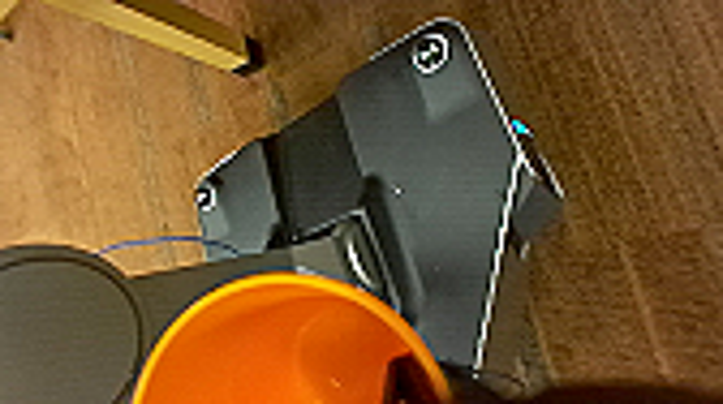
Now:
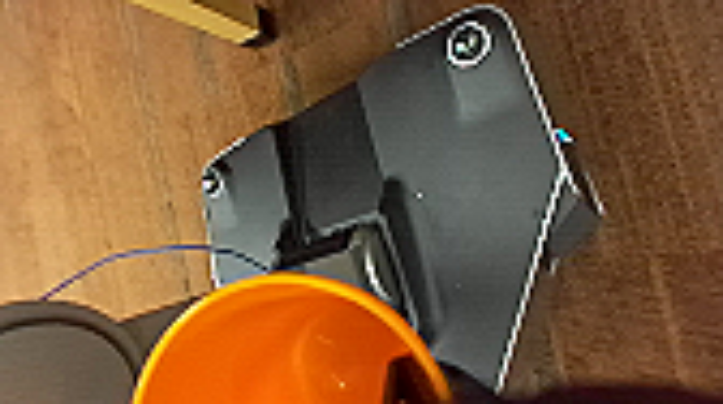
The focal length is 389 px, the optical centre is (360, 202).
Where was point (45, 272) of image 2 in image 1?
hidden
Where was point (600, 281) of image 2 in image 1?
[574, 270]
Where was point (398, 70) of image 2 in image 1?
[371, 80]
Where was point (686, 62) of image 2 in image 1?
[630, 64]
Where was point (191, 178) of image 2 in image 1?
[187, 200]
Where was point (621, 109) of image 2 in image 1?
[578, 109]
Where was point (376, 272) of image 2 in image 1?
[359, 259]
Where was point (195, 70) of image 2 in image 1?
[189, 99]
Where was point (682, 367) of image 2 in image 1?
[659, 347]
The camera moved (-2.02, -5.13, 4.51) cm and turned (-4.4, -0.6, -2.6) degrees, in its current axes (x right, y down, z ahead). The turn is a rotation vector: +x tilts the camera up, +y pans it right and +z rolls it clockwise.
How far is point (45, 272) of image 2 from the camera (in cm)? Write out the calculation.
Match in image 1: hidden, so can't triangulate
Depth by eye ≈ 187.4 cm
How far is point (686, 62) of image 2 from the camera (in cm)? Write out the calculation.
Match in image 1: (630, 64)
Lens distortion: small
Corrected for the turn = (630, 64) rotated by (4.4, 0.6, 2.6) degrees = (651, 41)
Shift in x = 651 − 686 = -35 px
Pixels from centre = 651 − 360 = 291 px
Depth = (focal length × move right − pixels from centre × move ahead) / shift = (389 × (-2.02) − 291 × 4.51) / (-35) = (-785.78 − 1312.41) / (-35) = -2098.19 / (-35) = 59.9 cm
